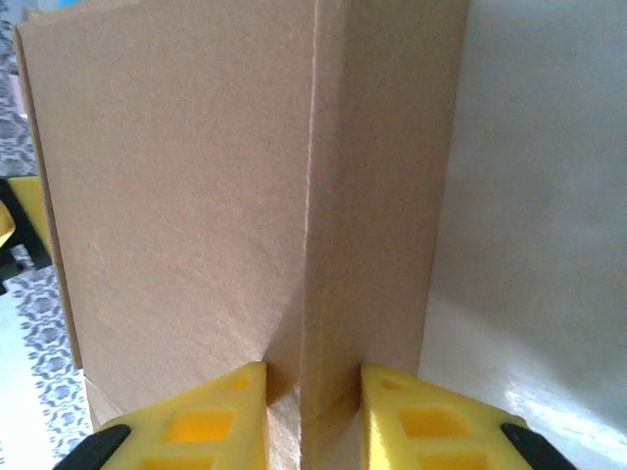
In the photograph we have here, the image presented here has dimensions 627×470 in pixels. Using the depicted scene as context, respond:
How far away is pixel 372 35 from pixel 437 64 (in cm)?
2.5

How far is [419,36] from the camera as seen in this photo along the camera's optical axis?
7.6 centimetres

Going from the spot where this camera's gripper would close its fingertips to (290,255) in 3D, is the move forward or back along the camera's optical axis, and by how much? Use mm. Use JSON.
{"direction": "back", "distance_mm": 19}

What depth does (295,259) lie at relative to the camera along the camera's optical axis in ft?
0.24

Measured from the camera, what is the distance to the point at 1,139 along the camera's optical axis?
0.59 meters

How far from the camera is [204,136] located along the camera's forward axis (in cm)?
8.4

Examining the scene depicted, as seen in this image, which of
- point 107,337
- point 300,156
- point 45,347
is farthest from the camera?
point 45,347

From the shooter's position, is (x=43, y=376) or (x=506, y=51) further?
(x=43, y=376)

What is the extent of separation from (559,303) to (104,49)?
132 millimetres

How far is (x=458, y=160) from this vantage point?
0.325ft

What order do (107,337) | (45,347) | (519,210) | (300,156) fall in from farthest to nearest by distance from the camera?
(45,347) > (107,337) > (519,210) > (300,156)

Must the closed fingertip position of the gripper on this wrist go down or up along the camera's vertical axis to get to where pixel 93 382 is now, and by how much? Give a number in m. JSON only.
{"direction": "down", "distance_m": 0.034}

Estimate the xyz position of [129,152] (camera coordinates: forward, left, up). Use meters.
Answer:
(0.108, 0.052, 0.024)

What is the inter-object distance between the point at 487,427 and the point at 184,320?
81 mm

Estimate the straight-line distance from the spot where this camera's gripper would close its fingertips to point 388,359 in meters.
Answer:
0.02

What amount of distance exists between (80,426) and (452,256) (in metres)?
0.89

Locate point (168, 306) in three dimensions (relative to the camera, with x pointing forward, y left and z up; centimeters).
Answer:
(11.4, 4.3, -2.0)

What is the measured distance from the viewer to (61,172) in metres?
0.14

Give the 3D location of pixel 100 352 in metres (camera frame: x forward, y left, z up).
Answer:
(0.166, 0.093, -0.049)

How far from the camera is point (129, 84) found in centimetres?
9.9

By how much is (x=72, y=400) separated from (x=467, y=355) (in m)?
0.84

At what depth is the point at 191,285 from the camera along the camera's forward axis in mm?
103

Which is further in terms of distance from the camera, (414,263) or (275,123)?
(414,263)

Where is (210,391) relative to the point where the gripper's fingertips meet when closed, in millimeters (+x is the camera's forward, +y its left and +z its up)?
(-17, 21, 5)

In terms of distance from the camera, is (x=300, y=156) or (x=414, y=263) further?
(x=414, y=263)

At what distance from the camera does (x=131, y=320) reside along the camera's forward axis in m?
0.13
